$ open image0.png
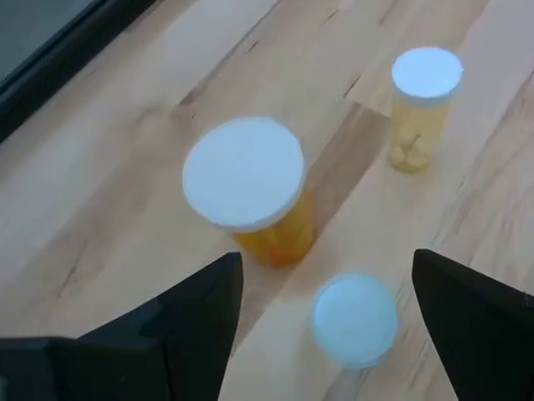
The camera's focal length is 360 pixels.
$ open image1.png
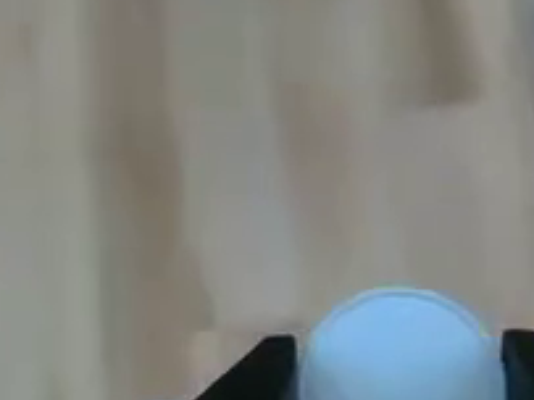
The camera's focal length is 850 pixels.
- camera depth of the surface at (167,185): 36.4 cm.
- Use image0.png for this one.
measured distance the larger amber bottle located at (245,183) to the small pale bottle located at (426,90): 7.7 cm.
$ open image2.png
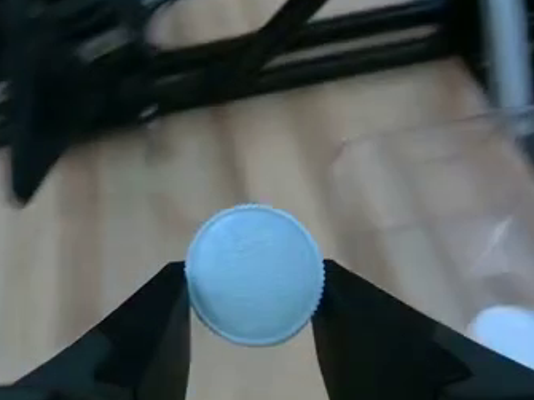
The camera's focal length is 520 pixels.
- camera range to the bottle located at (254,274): 9.2 cm.
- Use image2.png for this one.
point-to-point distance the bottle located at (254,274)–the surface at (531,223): 38.9 cm.
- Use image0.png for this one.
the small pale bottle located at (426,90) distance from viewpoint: 13.3 cm.
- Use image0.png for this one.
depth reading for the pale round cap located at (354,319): 10.5 cm.
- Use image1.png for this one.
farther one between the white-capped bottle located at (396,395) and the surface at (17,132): The surface at (17,132).
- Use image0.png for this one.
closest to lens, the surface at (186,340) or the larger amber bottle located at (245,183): The surface at (186,340).
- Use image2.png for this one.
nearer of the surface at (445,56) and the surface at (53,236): The surface at (53,236).
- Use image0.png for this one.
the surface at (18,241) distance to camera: 22.4 cm.
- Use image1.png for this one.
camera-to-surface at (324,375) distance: 10.4 cm.
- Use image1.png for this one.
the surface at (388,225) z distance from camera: 34.2 cm.
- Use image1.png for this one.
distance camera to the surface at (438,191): 34.4 cm.
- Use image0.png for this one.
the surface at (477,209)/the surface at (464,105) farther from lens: The surface at (464,105).
